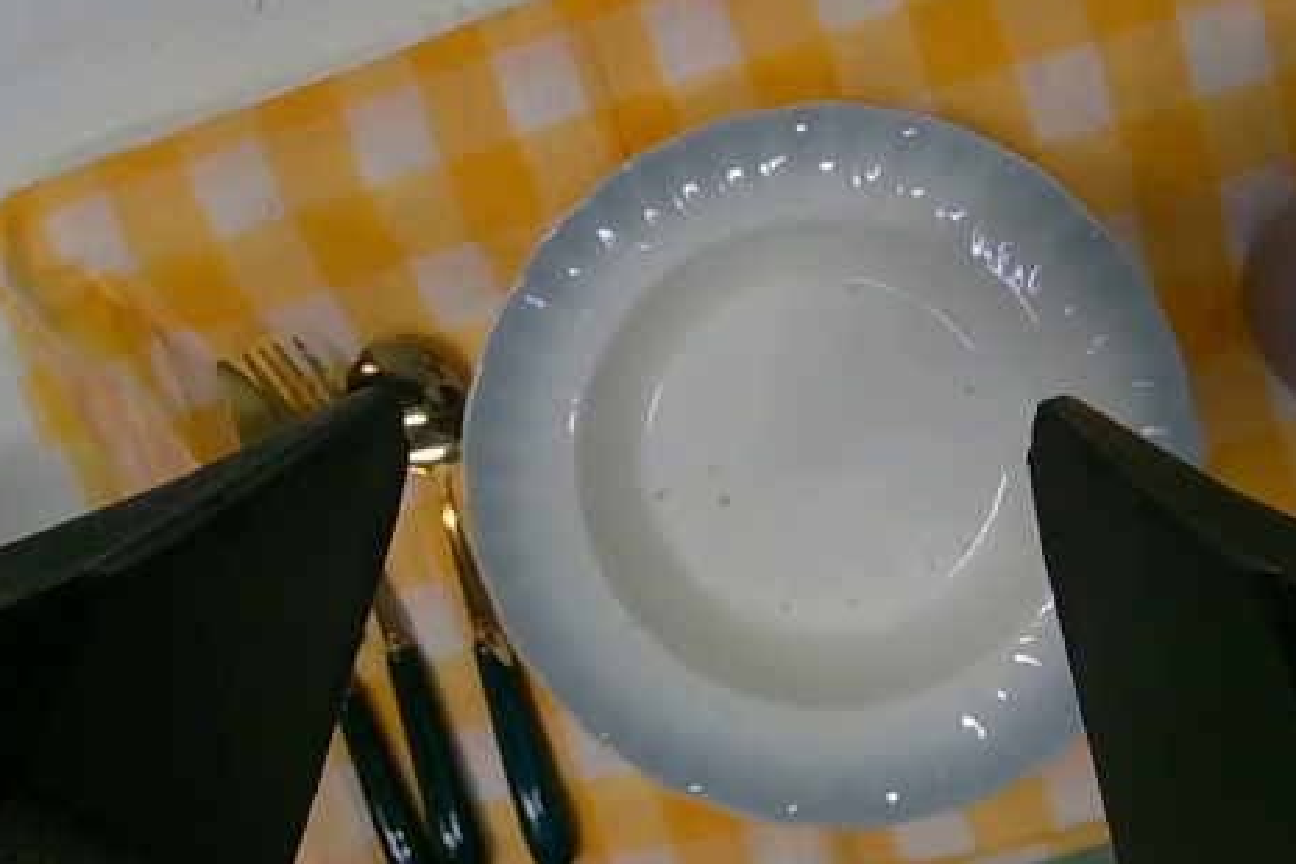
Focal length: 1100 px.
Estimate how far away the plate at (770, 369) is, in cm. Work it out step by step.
Actual size ≈ 20.6 cm
Edge pixels: (677, 790), (955, 127)
Size in pixels = √((955 - 677)² + (790 - 127)²) = 719 px
Distance from the camera = focal length × actual size / size in pixels = 1100 × 20.6 / 719 = 31.5 cm
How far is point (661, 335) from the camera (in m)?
0.332
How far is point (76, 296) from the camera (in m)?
0.333
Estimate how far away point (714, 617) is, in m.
0.338
